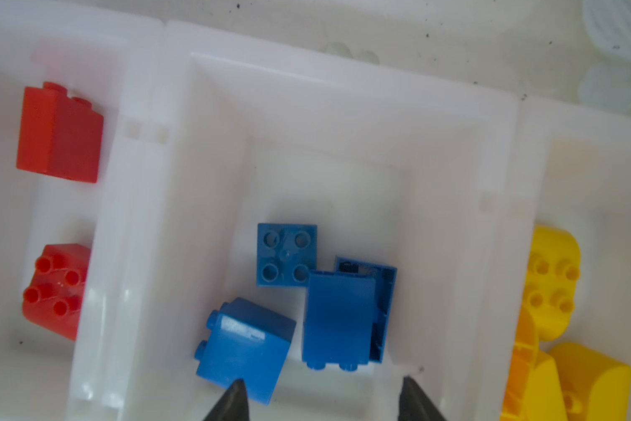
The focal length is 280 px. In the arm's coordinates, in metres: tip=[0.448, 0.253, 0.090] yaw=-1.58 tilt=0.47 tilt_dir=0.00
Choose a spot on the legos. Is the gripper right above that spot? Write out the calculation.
Legos: pixel (338, 315)
Going straight down, the gripper lands at: (326, 337)
Error right in the image ~ 0.005 m
Error up in the image ~ 0.010 m
Image right, in the arm's axes = (cos(yaw), sin(yaw)) = (cos(-1.58), sin(-1.58)) = (-0.009, -1.000)
Image up, in the arm's axes = (-sin(yaw), cos(yaw)) = (1.000, -0.009)
Move = error right * image right + error up * image up = 0.005 * (-0.009, -1.000) + 0.010 * (1.000, -0.009) = (0.010, -0.005) m
Goal = tip + move = (0.448, 0.253) + (0.010, -0.005) = (0.458, 0.248) m
Distance to move = sqrt(0.010**2 + (-0.005)**2) = 0.011 m
Lined up (within 0.02 m)? 0.011 < 0.02, so yes
